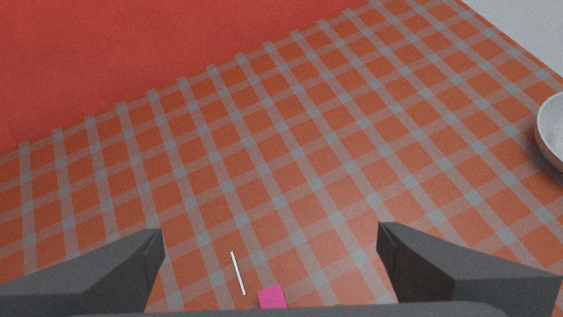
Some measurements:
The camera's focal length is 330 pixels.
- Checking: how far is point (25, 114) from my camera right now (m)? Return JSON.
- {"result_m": 0.63}
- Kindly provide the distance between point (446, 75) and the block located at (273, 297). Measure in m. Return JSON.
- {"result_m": 0.41}
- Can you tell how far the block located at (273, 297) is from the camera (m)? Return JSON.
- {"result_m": 0.36}
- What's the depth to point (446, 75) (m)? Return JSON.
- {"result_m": 0.51}
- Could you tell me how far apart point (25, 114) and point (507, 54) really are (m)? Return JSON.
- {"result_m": 0.84}
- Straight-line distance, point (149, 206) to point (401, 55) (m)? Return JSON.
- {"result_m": 0.45}
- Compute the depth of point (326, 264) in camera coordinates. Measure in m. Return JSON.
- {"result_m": 0.39}
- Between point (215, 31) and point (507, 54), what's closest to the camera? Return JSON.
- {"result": "point (507, 54)"}
